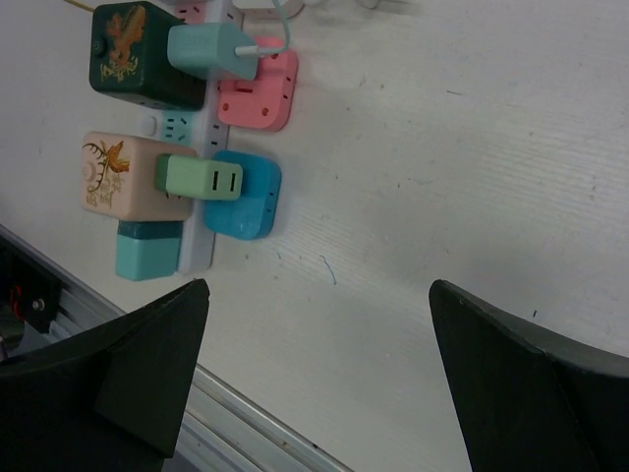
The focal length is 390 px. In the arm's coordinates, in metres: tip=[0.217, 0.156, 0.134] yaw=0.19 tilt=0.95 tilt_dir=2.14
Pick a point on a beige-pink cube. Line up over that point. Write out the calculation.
Beige-pink cube: pixel (119, 189)
Spot straight below the gripper: (405, 266)
Gap right in the picture ≈ -0.163 m
Gap up in the picture ≈ 0.051 m
Picture right, in the arm's axes = (cos(yaw), sin(yaw)) = (cos(0.19), sin(0.19)) = (0.982, 0.189)
Picture up, in the arm's axes = (-sin(yaw), cos(yaw)) = (-0.189, 0.982)
Move = gap right × picture right + gap up × picture up = -0.163 × (0.982, 0.189) + 0.051 × (-0.189, 0.982) = (-0.170, 0.019) m
New position = tip + move = (0.217, 0.156) + (-0.170, 0.019) = (0.047, 0.175) m
Distance to move = √((-0.170)² + 0.019²) = 0.171 m
Lined up already (within 0.02 m)? 0.171 ≥ 0.02, so no
